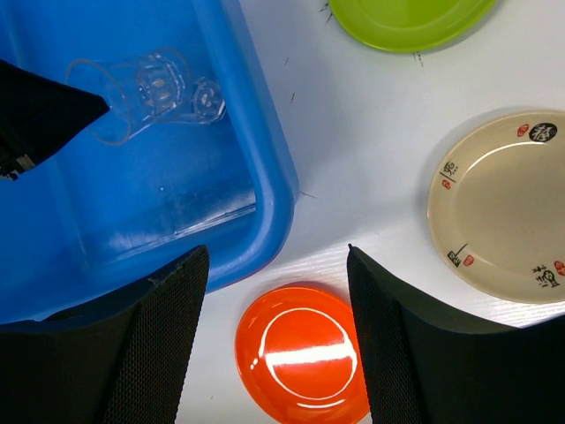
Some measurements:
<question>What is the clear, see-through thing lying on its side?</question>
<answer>A stemmed glass</answer>
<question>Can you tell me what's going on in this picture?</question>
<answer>A gripper is over a white surface with green, cream and orange plates, next to a blue bin with a clear stemmed glass lying in it.</answer>
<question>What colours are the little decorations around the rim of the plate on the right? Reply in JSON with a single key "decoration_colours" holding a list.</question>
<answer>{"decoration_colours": ["black", "red"]}</answer>
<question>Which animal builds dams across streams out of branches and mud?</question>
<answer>Beavers build dams from branches and mud.</answer>
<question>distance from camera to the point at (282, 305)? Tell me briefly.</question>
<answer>The estimated depth of the point at (282, 305) from the camera is 352 millimetres.</answer>
